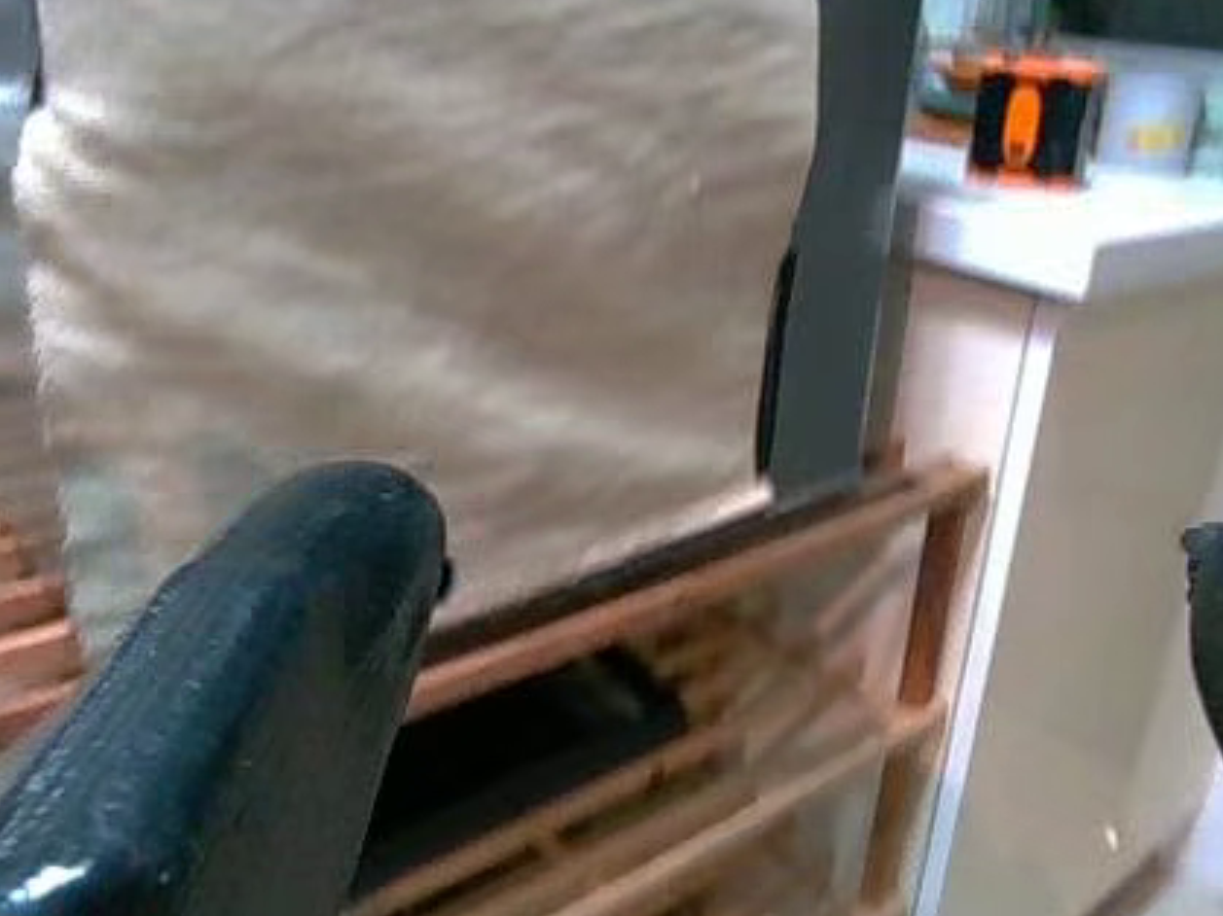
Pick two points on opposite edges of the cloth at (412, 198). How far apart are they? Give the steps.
Real span ≈ 30.4 cm
Opposite edges: (18, 198), (798, 198)
Apparent span = 798 − 18 = 780 px
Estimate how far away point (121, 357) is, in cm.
36.6
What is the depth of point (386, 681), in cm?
8.9
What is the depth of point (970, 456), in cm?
73.9
